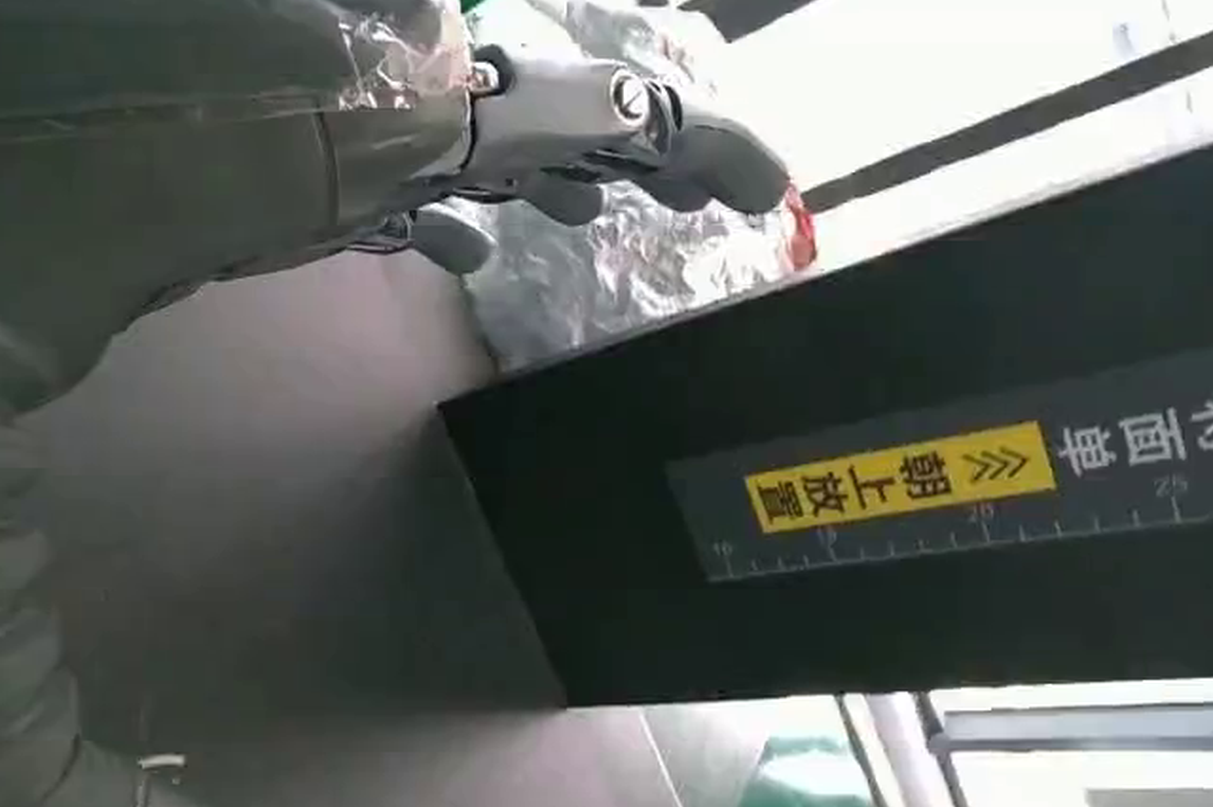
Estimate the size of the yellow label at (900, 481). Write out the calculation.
True size ≈ 8.5 cm
Edges: (754, 509), (1047, 454)
Size in pixels = √((1047 − 754)² + (509 − 454)²) = 298 px
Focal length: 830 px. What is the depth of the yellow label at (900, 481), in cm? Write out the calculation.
Depth = focal length × true size / size in pixels = 830 × 8.5 / 298 = 23.7 cm
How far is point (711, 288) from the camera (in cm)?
41.4
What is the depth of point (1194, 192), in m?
0.186
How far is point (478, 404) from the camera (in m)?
0.310
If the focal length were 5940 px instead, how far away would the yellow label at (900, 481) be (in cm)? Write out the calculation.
Depth = focal length × true size / size in pixels = 5940 × 8.5 / 298 = 169.4 cm
